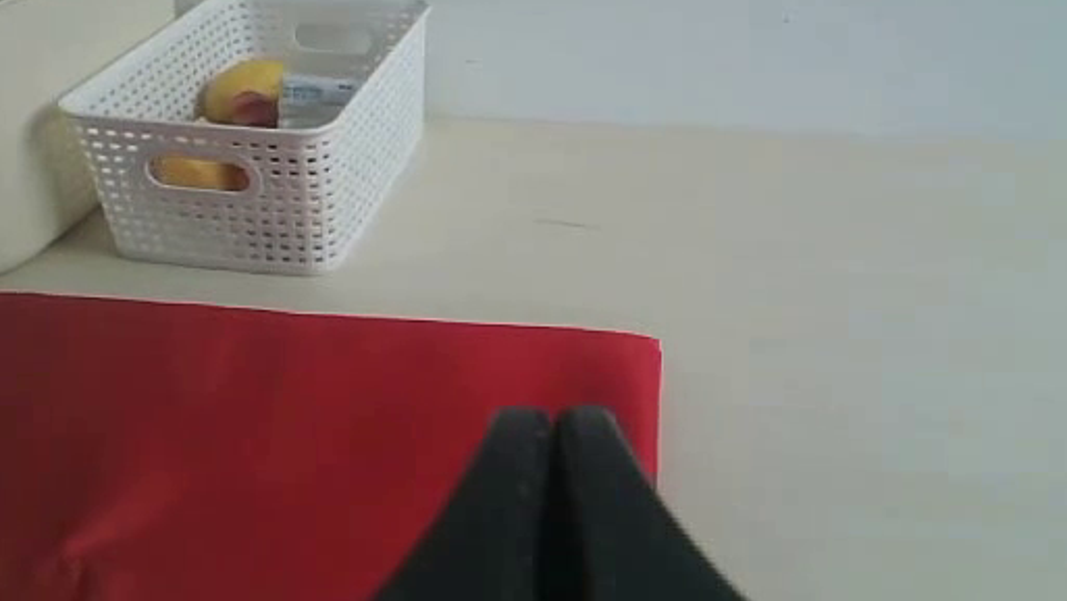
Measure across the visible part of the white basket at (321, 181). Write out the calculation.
Actual size ≈ 21.0 cm
Opposite edges: (70, 117), (417, 141)
Size in the image = √((417 - 70)² + (141 - 117)²) = 348 px
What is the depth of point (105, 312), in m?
0.489
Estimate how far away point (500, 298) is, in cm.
52.8
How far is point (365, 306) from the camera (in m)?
0.522
